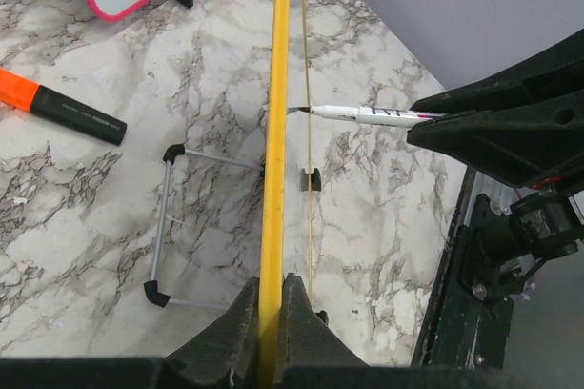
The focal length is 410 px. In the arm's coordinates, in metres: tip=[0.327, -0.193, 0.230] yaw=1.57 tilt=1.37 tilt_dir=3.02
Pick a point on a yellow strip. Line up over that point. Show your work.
Yellow strip: pixel (275, 143)
Going straight down, the gripper lands at: (143, 367)
Gap right in the picture ≈ -0.015 m (measured in the arm's xy plane; from this camera angle, the point appears right of the landing spot)
Gap up in the picture ≈ 0.037 m
Picture right, in the arm's axes = (cos(yaw), sin(yaw)) = (cos(1.57), sin(1.57)) = (0.001, 1.000)
Picture up, in the arm's axes = (-sin(yaw), cos(yaw)) = (-1.000, 0.001)
Move = gap right * picture right + gap up * picture up = -0.015 * (0.001, 1.000) + 0.037 * (-1.000, 0.001) = (-0.037, -0.015) m
New position = tip + move = (0.327, -0.193) + (-0.037, -0.015) = (0.290, -0.208) m
Length of the move = sqrt((-0.037)^2 + (-0.015)^2) = 0.040 m
Already lined up (within 0.02 m)? 0.040 >= 0.02, so no
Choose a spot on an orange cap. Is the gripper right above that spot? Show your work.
Orange cap: pixel (11, 89)
Going straight down, the gripper lands at: (143, 367)
Gap right in the picture ≈ -0.136 m
Gap up in the picture ≈ 0.197 m
Picture right, in the arm's axes = (cos(yaw), sin(yaw)) = (cos(1.57), sin(1.57)) = (0.001, 1.000)
Picture up, in the arm's axes = (-sin(yaw), cos(yaw)) = (-1.000, 0.001)
Move = gap right * picture right + gap up * picture up = -0.136 * (0.001, 1.000) + 0.197 * (-1.000, 0.001) = (-0.197, -0.136) m
New position = tip + move = (0.327, -0.193) + (-0.197, -0.136) = (0.130, -0.329) m
Length of the move = sqrt((-0.197)^2 + (-0.136)^2) = 0.239 m
Lined up (within 0.02 m)? 0.239 >= 0.02, so no
